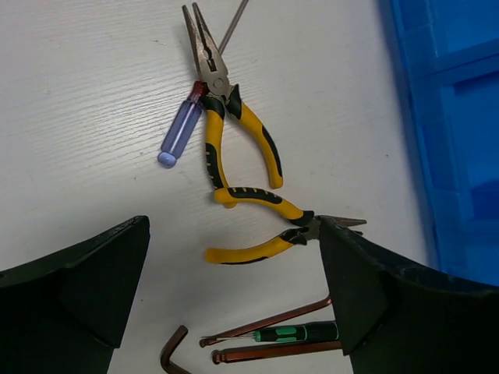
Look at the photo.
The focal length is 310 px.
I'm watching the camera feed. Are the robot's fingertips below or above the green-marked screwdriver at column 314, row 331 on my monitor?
above
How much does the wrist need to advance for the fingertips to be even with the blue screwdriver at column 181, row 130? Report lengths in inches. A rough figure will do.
about 4 inches
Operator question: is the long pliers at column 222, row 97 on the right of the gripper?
no
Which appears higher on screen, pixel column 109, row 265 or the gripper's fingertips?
the gripper's fingertips
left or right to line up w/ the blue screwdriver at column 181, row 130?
left
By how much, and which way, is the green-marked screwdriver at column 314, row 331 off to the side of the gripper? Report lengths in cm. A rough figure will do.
right by 8 centimetres
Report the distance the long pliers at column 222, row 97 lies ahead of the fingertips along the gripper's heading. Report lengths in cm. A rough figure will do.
about 13 centimetres
